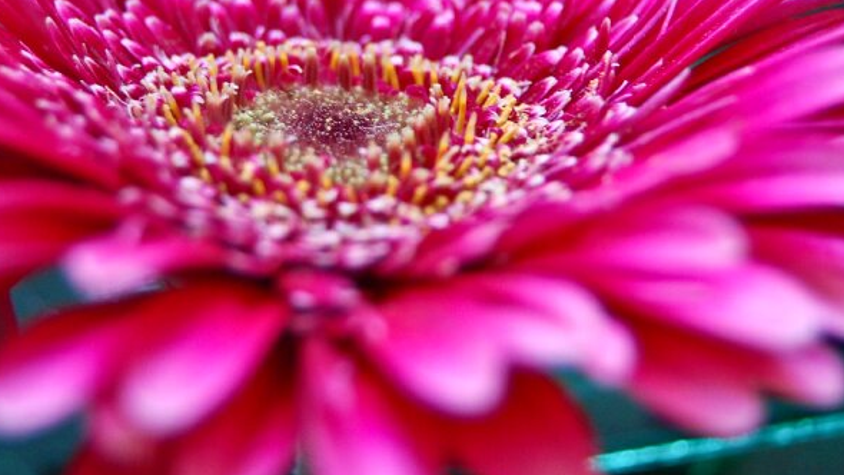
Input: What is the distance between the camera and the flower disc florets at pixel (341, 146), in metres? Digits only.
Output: 0.186
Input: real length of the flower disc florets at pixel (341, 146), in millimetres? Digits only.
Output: 40
